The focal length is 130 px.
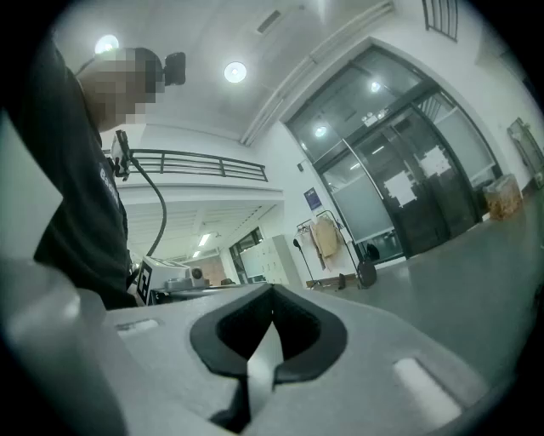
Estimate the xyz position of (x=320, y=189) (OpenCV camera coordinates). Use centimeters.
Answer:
(104.1, -63.2, 265.3)

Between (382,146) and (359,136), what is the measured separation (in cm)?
48.3

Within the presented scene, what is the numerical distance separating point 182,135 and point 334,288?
4.988 metres

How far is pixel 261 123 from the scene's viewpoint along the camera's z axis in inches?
131.80

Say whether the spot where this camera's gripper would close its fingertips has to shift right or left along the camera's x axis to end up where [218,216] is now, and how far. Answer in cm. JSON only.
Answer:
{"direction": "left", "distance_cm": 149.3}

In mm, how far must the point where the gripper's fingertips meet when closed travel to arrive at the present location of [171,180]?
2304

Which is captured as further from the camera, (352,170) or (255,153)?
(255,153)

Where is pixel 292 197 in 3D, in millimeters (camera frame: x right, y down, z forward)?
(526, -545, 3213)

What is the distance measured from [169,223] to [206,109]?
118.83 inches

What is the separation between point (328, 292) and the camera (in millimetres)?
2242

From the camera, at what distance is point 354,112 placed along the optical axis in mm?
2085

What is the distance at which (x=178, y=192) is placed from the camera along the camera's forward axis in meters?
1.757

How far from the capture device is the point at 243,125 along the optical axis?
3.451m

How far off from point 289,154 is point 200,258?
6060 millimetres

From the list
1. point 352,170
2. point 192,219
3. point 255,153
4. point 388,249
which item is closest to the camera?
point 388,249

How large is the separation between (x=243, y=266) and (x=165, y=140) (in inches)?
230.71

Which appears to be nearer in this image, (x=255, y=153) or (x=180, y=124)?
(x=180, y=124)

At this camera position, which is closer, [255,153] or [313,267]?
[313,267]

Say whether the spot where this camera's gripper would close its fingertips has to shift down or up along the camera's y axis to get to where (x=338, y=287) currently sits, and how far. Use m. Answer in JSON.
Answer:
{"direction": "down", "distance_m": 1.302}

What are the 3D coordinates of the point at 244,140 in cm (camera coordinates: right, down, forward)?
(-92.9, -261.8, 383.4)

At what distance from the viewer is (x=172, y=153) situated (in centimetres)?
201.9

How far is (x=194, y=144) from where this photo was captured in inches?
103.16

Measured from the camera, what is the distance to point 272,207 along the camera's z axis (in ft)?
12.497

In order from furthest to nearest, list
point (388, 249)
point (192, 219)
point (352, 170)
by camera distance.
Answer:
point (192, 219)
point (352, 170)
point (388, 249)

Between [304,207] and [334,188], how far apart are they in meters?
0.813

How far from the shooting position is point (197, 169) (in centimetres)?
239.7

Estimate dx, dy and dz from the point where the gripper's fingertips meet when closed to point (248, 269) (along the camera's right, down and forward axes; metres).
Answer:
(-1.122, 2.389, 5.724)
